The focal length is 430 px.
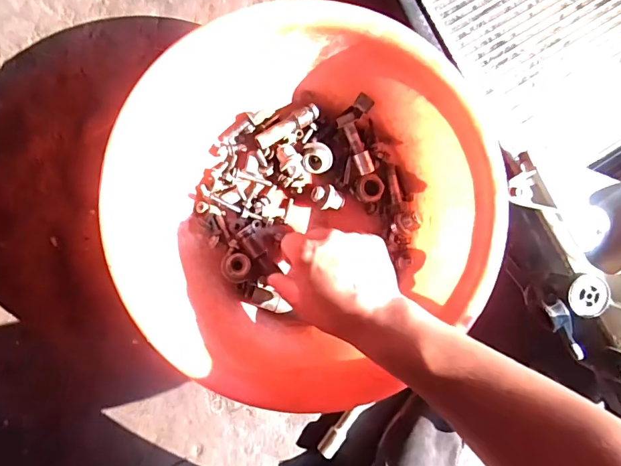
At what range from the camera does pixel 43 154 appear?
0.455 m

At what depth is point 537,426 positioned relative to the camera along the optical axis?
0.287 metres

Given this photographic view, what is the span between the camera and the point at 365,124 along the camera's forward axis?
50.1 cm

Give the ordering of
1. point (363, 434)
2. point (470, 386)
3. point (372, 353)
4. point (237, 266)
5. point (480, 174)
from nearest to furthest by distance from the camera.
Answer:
point (470, 386), point (372, 353), point (480, 174), point (237, 266), point (363, 434)

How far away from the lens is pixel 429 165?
0.490 meters

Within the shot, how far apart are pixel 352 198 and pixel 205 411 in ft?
0.977

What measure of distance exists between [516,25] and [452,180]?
0.659 feet

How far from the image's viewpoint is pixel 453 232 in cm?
46.6

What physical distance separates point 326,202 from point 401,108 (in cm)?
13.4

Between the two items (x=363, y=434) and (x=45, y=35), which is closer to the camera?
(x=45, y=35)

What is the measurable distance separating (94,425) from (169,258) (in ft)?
0.696

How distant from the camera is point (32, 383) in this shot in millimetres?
465

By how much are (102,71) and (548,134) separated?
0.503 meters

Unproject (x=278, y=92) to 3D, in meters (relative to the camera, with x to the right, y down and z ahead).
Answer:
(-0.036, -0.159, 0.478)

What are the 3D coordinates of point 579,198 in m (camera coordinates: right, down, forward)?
(0.301, -0.039, 0.469)

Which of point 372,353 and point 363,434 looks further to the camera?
point 363,434

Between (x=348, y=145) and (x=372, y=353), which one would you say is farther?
(x=348, y=145)

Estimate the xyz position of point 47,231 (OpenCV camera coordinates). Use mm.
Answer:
(-279, -2, 462)

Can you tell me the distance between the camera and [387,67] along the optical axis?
1.406 ft

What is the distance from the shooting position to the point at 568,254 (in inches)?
18.62

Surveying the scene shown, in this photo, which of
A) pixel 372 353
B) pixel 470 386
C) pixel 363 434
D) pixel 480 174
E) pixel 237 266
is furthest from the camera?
pixel 363 434

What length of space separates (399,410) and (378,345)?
22.0 centimetres

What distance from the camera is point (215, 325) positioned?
1.454ft
